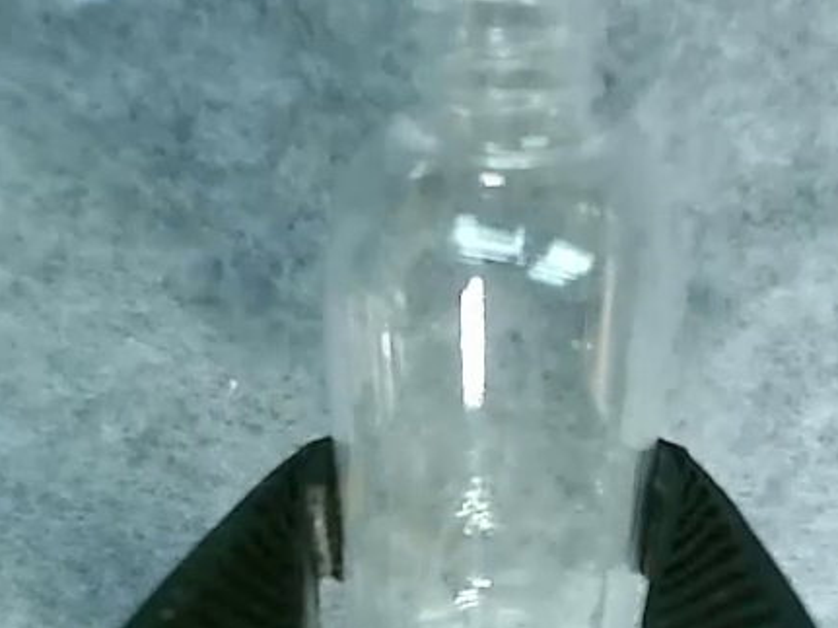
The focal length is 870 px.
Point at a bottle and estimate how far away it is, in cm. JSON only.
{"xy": [483, 282], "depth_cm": 11.4}
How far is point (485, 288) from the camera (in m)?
0.115
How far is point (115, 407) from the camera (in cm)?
14.1
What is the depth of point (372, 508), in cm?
13.2
